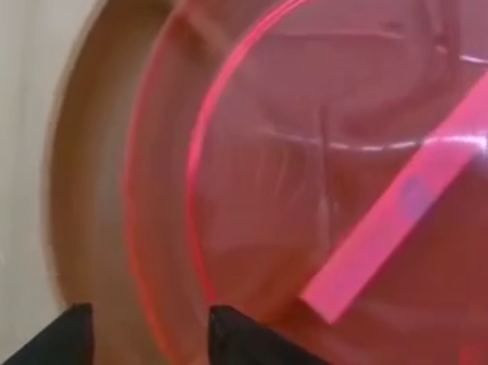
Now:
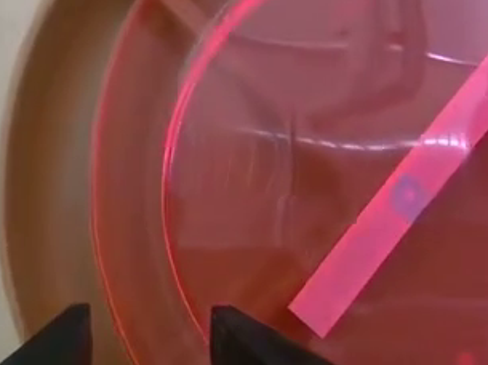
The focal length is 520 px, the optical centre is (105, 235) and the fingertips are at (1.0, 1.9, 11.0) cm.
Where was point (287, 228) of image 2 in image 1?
[299, 224]
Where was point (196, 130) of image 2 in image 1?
[217, 137]
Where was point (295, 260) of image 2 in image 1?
[306, 254]
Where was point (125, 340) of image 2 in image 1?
[152, 324]
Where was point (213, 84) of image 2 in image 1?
[233, 96]
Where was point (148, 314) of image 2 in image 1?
[173, 300]
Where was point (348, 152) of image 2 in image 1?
[358, 155]
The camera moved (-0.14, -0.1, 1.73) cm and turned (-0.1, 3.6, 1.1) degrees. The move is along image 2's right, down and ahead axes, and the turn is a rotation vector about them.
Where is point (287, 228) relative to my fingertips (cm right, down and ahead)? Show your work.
In image 1: (299, 224)
Lens distortion: small
With the camera's turn undone = (299, 224) rotated by (0.1, -3.6, -1.1) degrees = (262, 220)
Parallax in x = 262 - 287 = -25 px
Pixels from centre = 262 - 105 = 157 px
Depth = (focal length · move right - pixels from centre · move ahead) / parallax = (520 · (-0.14) - 157 · 1.73) / (-25) = (-72.8 - 271.61) / (-25) = -344.41 / (-25) = 13.8 cm
Right of the camera = (x - centre x) · depth / focal length = (287 - 105) · 13.8 / 520 = 4.8 cm
Down from the camera = (y - centre y) · depth / focal length = (228 - 235) · 13.8 / 520 = -0.2 cm
Offset = (right, down, depth) - fingertips = (4.8, -0.2, 13.8) - (1.0, 1.9, 11.0) = (3.8, -2.1, 2.8) cm
Would closing now pinch that exact spot? no
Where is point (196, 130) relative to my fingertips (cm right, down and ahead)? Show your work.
In image 1: (217, 137)
Lens distortion: small
With the camera's turn undone = (217, 137) rotated by (0.1, -3.6, -1.1) degrees = (181, 135)
Parallax in x = 181 - 196 = -15 px
Pixels from centre = 181 - 105 = 76 px
Depth = (focal length · move right - pixels from centre · move ahead) / parallax = (520 · (-0.14) - 76 · 1.73) / (-15) = (-72.8 - 131.48) / (-15) = -204.28 / (-15) = 13.6 cm
Right of the camera = (x - centre x) · depth / focal length = (196 - 105) · 13.6 / 520 = 2.4 cm
Down from the camera = (y - centre y) · depth / focal length = (130 - 235) · 13.6 / 520 = -2.7 cm
Offset = (right, down, depth) - fingertips = (2.4, -2.7, 13.6) - (1.0, 1.9, 11.0) = (1.4, -4.6, 2.6) cm
Would closing now pinch that exact spot? no
